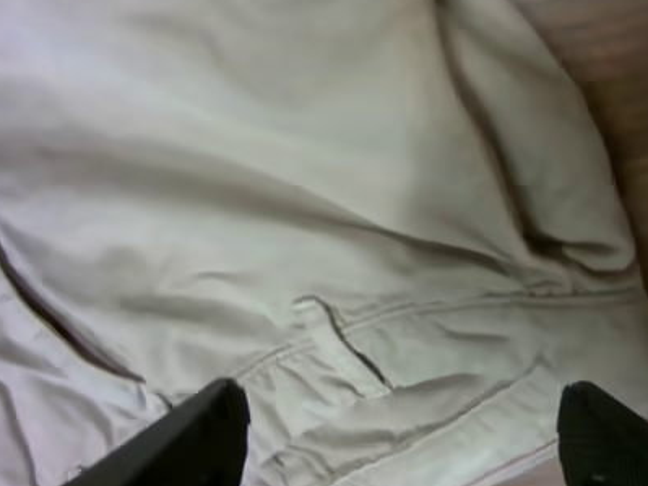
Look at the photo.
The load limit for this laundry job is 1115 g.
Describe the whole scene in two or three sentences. A wrinkled, pale beige or grey garment with stitched seams and a belt loop fills most of the view. A brown surface that looks like wood shows at the upper right. Two dark gripper fingers reach in from the bottom edge.
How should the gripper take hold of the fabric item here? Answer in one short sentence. Pinch a raised fold of the cloth gently and lift slowly so the stitching isn't strained.
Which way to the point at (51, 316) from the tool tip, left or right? Left
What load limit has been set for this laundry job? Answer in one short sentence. The load limit is 1115 g.
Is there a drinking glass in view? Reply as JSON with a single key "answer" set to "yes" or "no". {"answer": "no"}
